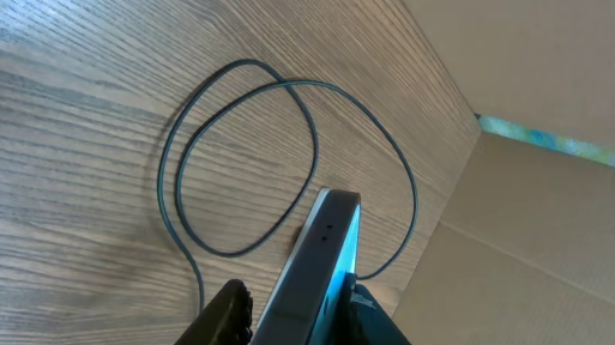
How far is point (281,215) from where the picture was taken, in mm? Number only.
471
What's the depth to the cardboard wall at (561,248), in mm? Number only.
679
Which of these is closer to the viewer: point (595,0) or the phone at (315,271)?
phone at (315,271)
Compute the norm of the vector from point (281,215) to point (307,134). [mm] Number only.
102
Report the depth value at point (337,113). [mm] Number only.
479
